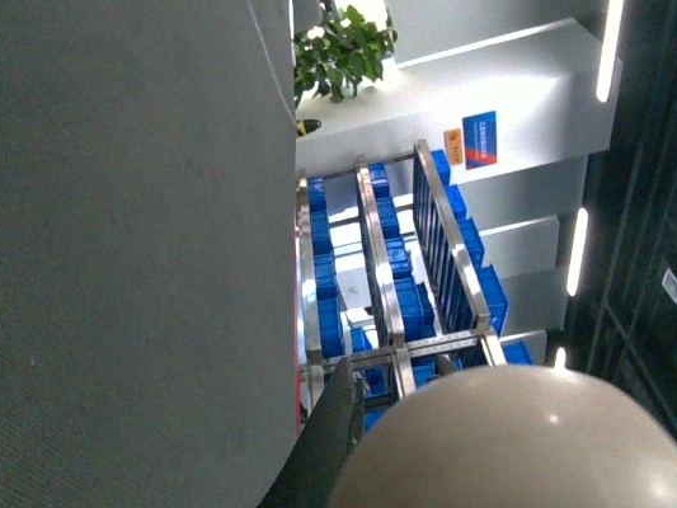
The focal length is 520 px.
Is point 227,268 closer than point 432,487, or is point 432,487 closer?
point 432,487

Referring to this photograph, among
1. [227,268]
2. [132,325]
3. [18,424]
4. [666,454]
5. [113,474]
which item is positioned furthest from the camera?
[227,268]

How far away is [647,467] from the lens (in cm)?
7.2

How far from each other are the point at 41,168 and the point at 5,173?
29 millimetres

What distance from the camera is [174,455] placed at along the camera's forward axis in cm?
35.5

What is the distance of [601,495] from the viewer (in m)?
0.069

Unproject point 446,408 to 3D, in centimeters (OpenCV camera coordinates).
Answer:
(1.8, 2.6, 8.6)

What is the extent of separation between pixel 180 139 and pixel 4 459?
0.356m

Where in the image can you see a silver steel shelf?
[389, 307]

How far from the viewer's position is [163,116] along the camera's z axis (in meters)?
0.476

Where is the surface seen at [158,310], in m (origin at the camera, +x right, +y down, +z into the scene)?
(-0.133, 0.042, 0.379)

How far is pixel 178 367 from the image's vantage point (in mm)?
392

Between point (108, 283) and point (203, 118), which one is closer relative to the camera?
point (108, 283)

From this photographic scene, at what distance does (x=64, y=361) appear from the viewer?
0.864 ft

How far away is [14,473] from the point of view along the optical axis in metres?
0.218

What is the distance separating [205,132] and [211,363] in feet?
0.899

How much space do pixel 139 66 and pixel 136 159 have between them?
10.2cm

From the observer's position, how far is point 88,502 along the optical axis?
25.7cm
